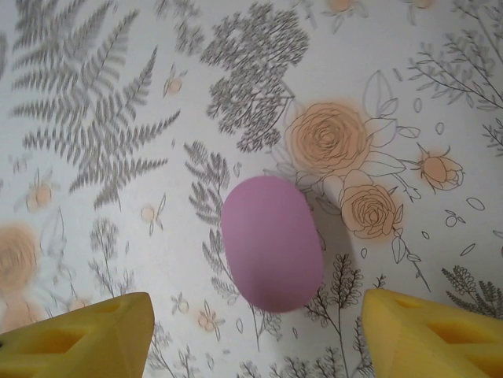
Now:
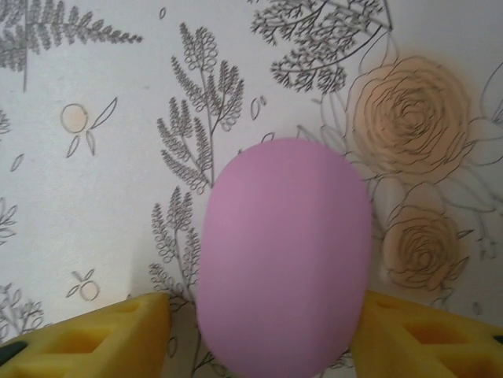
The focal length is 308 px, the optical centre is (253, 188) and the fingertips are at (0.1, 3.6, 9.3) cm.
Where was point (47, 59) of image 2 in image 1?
[126, 190]
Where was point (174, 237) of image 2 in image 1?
[218, 258]
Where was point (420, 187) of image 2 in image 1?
[350, 174]
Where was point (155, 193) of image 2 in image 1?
[200, 237]
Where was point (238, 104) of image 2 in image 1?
[226, 172]
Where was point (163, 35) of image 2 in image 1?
[177, 154]
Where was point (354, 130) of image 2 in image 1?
[295, 158]
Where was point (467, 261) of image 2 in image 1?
[402, 206]
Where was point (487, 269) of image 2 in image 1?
[419, 206]
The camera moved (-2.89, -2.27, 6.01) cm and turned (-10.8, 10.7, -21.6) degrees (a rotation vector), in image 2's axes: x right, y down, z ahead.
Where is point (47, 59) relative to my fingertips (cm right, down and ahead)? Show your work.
In image 1: (126, 190)
Lens distortion: small, but there's too little parallax to triangulate reliably
Depth: about 9.0 cm
Right of the camera = (x - centre x) * depth / focal length = (47 - 253) * 9.0 / 308 = -6.0 cm
Down from the camera = (y - centre y) * depth / focal length = (59 - 188) * 9.0 / 308 = -3.8 cm
Offset = (right, down, depth) - fingertips = (-6.0, -3.8, 9.0) - (0.1, 3.6, 9.3) = (-6.1, -7.4, -0.3) cm
Would closing now pinch that exact spot? no
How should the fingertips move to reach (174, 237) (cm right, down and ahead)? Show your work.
In image 1: (218, 258)
Lens distortion: small
Without the rotation = (218, 258) rotated by (10.8, -10.7, 21.6) degrees = (147, 173)
Shift in y = 173 - 237 = -64 px
Pixels from centre = 173 - 188 = -15 px
Depth = (focal length * move down - pixels from centre * move ahead) / shift = (308 * (-2.27) - (-15) * 6.01) / (-64) = (-699.16 - (-90.15)) / (-64) = -609.01 / (-64) = 9.5 cm
Right of the camera = (x - centre x) * depth / focal length = (174 - 253) * 9.5 / 308 = -2.4 cm
Down from the camera = (y - centre y) * depth / focal length = (237 - 188) * 9.5 / 308 = 1.5 cm
Offset = (right, down, depth) - fingertips = (-2.4, 1.5, 9.5) - (0.1, 3.6, 9.3) = (-2.5, -2.1, 0.2) cm
Would closing now pinch that exact spot? no
